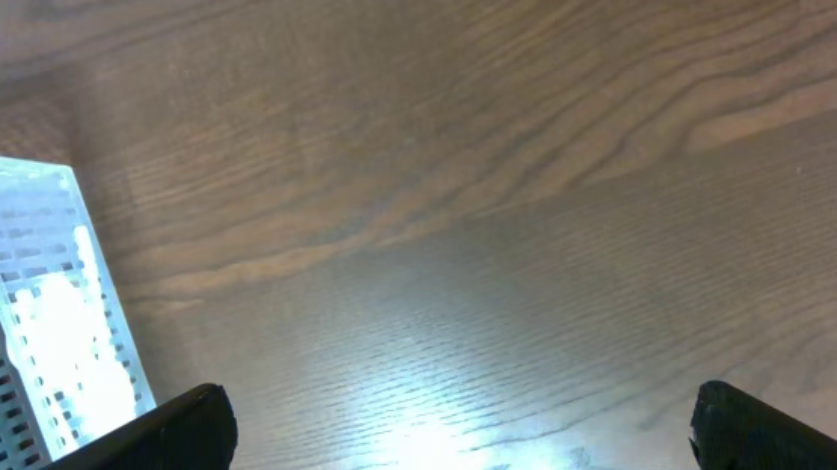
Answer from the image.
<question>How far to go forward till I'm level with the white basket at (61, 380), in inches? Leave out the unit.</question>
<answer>6.9</answer>
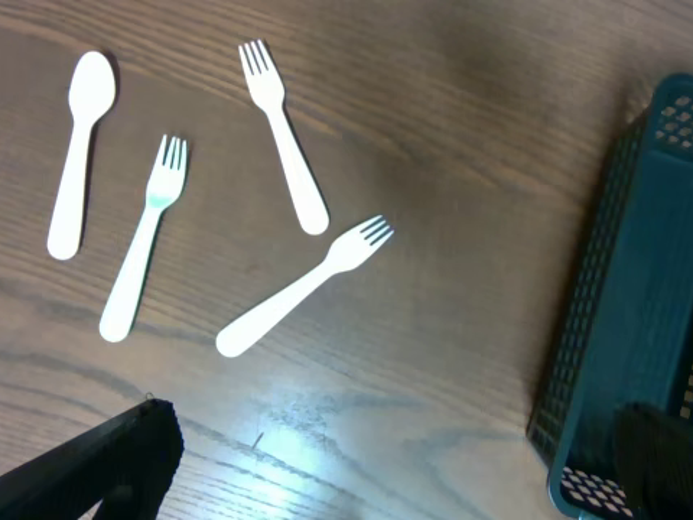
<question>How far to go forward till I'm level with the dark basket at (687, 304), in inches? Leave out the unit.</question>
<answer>10.1</answer>
